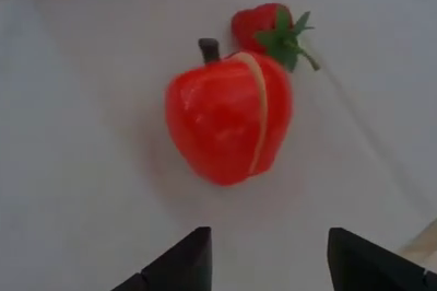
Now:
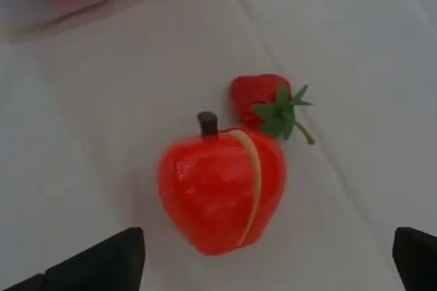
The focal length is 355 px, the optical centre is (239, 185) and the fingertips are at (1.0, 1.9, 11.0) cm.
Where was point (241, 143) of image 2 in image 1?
[245, 64]
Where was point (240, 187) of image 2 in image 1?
[247, 111]
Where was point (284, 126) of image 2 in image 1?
[288, 56]
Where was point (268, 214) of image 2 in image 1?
[277, 140]
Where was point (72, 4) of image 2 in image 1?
out of view
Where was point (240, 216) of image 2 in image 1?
[250, 141]
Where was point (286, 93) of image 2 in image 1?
[287, 20]
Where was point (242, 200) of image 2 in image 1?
[250, 125]
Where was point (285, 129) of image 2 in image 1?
[290, 60]
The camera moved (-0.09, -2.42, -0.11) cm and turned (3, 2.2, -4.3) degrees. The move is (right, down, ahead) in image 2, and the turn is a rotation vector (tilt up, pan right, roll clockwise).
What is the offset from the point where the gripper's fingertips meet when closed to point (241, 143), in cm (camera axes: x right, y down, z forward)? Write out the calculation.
In image 1: (245, 64)
Lens distortion: small
With the camera's turn undone = (245, 64) rotated by (-3, -2.2, 4.3) degrees = (240, 85)
Shift in y = 85 − 143 = -58 px
Pixels from centre = 85 − 185 = -100 px
Depth = (focal length × move down − pixels from centre × move ahead) / shift = (355 × (-2.42) − (-100) × (-0.11)) / (-58) = (-859.1 − 11) / (-58) = -870.1 / (-58) = 15.0 cm
Right of the camera = (x − centre x) × depth / focal length = (241 − 239) × 15.0 / 355 = 0.1 cm
Down from the camera = (y − centre y) × depth / focal length = (143 − 185) × 15.0 / 355 = -1.8 cm
Offset = (right, down, depth) − fingertips = (0.1, -1.8, 15.0) − (1.0, 1.9, 11.0) = (-0.9, -3.7, 4.0) cm
Between the fingers? no
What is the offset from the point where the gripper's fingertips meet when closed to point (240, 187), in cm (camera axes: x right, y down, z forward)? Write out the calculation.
In image 1: (247, 111)
Lens distortion: small
With the camera's turn undone = (247, 111) rotated by (-3, -2.2, 4.3) degrees = (238, 131)
Shift in y = 131 − 187 = -56 px
Pixels from centre = 131 − 185 = -54 px
Depth = (focal length × move down − pixels from centre × move ahead) / shift = (355 × (-2.42) − (-54) × (-0.11)) / (-56) = (-859.1 − 5.94) / (-56) = -865.04 / (-56) = 15.4 cm
Right of the camera = (x − centre x) × depth / focal length = (240 − 239) × 15.4 / 355 = 0.0 cm
Down from the camera = (y − centre y) × depth / focal length = (187 − 185) × 15.4 / 355 = 0.1 cm
Offset = (right, down, depth) − fingertips = (0.0, 0.1, 15.4) − (1.0, 1.9, 11.0) = (-1.0, -1.8, 4.4) cm
Between the fingers? no
